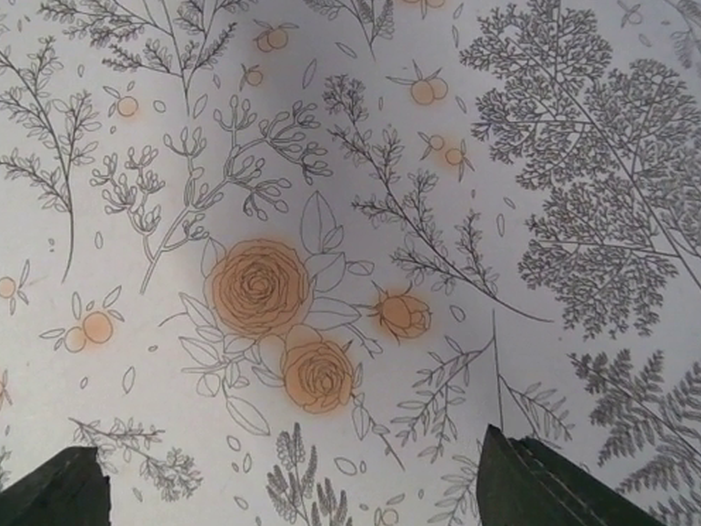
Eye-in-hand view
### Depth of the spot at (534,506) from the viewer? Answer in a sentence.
The spot at (534,506) sits about 0.081 m away.

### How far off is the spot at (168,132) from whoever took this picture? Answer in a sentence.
I'd say 0.247 m.

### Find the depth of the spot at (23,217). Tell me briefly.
Close to 0.238 m.

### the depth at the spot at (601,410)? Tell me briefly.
0.231 m from the camera.

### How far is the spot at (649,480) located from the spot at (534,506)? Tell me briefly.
Roughly 0.173 m in a straight line.

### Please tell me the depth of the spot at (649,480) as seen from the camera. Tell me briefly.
About 0.227 m.

